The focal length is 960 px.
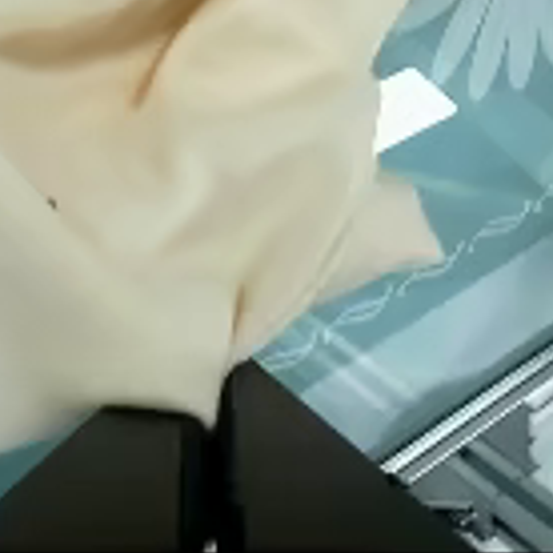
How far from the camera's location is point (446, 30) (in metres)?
0.32

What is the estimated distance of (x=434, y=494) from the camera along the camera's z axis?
0.40 metres

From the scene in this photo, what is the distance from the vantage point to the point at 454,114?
0.34 meters

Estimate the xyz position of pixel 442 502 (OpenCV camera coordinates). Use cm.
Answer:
(6.7, 9.1, 39.7)

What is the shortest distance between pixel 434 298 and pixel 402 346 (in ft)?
0.07

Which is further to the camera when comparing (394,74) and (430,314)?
(430,314)

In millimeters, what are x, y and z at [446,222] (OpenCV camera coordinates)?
(64, -20, 364)

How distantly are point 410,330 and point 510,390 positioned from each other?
0.08 meters

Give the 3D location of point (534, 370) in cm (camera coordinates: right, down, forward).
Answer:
(11.5, 4.2, 43.8)

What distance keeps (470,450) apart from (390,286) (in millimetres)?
95

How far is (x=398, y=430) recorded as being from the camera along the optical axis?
0.40 metres

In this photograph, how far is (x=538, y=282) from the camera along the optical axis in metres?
0.42

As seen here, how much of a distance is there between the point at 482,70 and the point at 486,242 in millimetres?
75

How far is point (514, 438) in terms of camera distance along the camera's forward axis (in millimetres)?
416

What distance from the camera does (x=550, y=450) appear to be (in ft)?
1.55

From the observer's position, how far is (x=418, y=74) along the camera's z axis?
0.32m

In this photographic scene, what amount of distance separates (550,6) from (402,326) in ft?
0.42

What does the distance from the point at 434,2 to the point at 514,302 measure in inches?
5.92

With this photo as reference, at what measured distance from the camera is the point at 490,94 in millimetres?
347

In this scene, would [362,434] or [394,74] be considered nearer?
[394,74]
